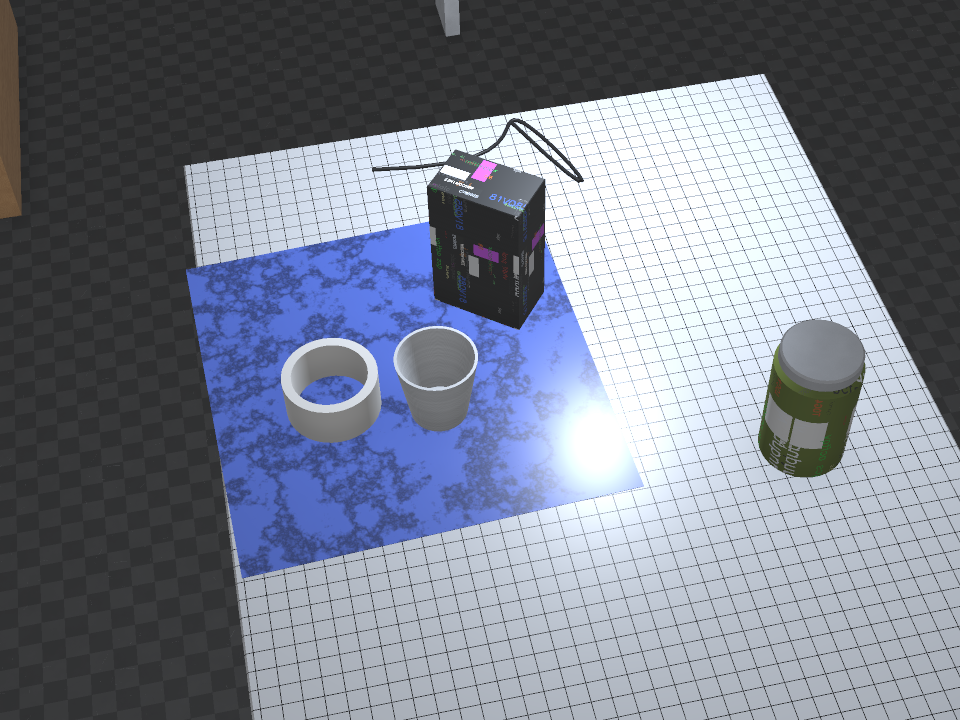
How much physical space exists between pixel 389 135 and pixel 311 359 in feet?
1.245

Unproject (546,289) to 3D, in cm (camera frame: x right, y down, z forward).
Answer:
(7.1, -7.5, 161.2)

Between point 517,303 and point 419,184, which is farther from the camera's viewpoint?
point 419,184

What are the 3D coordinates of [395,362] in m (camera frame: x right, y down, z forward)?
(-0.081, 0.002, 1.448)

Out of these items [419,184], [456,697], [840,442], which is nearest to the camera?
[456,697]

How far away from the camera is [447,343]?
4.873 feet

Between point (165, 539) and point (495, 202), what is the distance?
127.5 cm

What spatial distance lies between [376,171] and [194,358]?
3.737ft

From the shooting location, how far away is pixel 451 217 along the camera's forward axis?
1495 millimetres

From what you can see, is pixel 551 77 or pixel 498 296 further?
pixel 551 77

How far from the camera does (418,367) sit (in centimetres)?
149.9

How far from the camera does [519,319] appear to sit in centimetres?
156.3

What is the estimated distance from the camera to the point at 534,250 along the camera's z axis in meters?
1.529

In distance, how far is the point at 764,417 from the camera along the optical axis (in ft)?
4.695

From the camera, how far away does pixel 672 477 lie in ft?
4.762

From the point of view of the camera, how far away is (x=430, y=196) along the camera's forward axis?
148.8 centimetres

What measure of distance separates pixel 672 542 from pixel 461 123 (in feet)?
2.052

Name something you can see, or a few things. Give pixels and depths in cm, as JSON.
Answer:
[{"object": "cup", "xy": [437, 368], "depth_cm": 150.9}]
